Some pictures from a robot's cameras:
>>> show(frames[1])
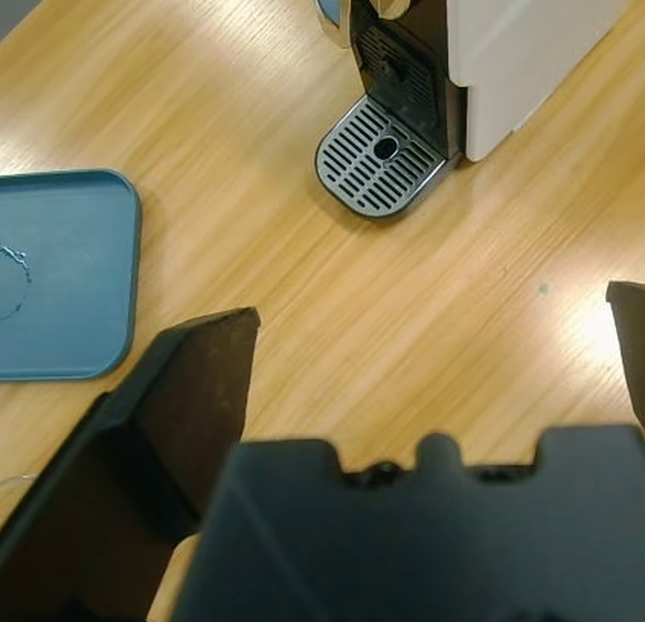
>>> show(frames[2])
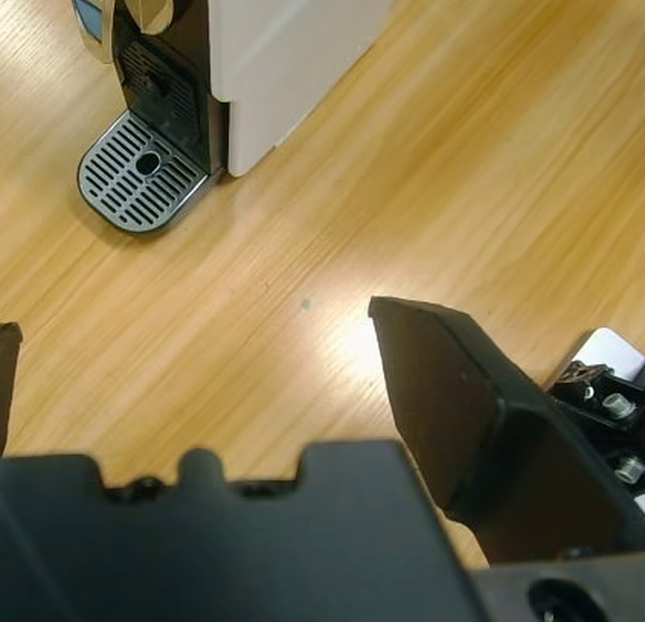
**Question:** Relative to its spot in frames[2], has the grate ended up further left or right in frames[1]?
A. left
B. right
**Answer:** B

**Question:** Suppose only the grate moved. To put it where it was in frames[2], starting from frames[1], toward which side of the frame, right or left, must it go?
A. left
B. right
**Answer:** A

